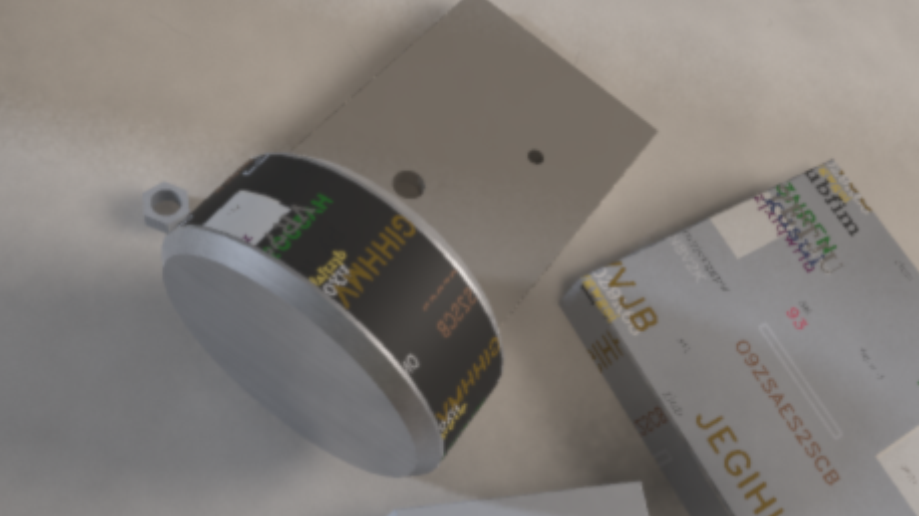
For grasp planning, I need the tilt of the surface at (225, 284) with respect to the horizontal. 90°
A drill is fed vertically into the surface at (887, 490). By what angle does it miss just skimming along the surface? 90°
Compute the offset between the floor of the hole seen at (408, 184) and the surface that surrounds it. 8 millimetres
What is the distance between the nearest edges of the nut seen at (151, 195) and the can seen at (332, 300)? 27 millimetres
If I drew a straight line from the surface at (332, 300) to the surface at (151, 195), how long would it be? 111 millimetres
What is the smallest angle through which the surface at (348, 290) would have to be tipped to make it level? 6°
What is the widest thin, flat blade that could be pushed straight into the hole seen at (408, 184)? 11 millimetres
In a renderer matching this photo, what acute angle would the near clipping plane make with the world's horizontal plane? 30°
